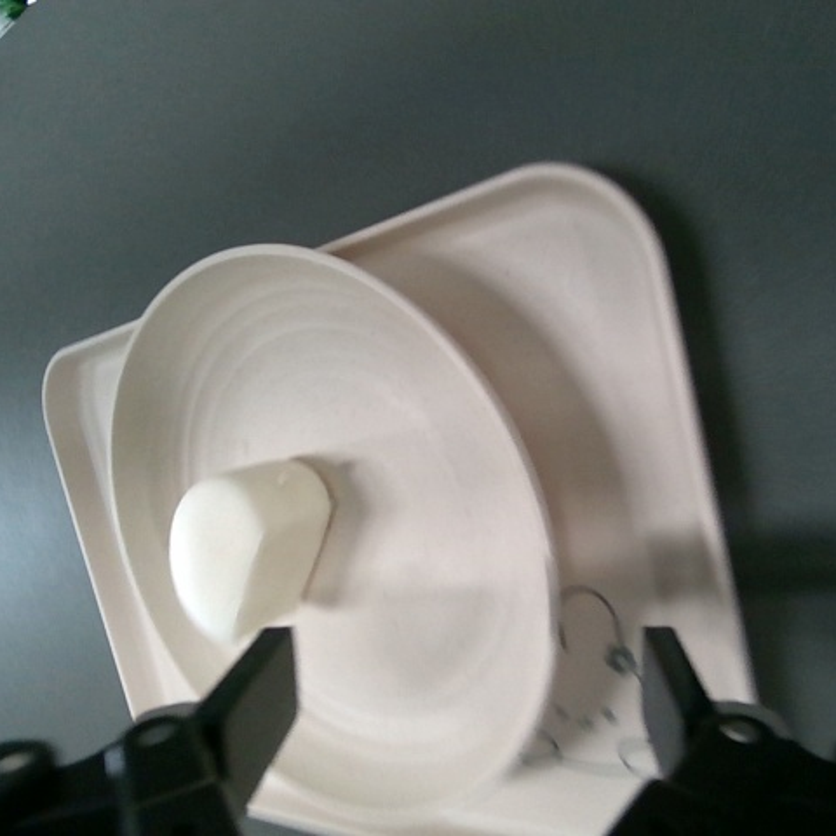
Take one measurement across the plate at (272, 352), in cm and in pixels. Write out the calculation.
Real size ~ 20.7 cm
Opposite edges: (201, 262), (467, 794)
Size in pixels = sqrt((467 - 201)**2 + (794 - 262)**2) = 595 px
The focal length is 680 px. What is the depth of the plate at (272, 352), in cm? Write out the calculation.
Distance from the camera = focal length * real size / size in pixels = 680 * 20.7 / 595 = 23.7 cm
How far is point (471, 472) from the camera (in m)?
0.220
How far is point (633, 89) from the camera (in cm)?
17.6
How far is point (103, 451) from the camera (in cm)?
32.1
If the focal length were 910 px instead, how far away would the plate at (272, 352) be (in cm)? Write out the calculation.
Distance from the camera = focal length * real size / size in pixels = 910 * 20.7 / 595 = 31.7 cm
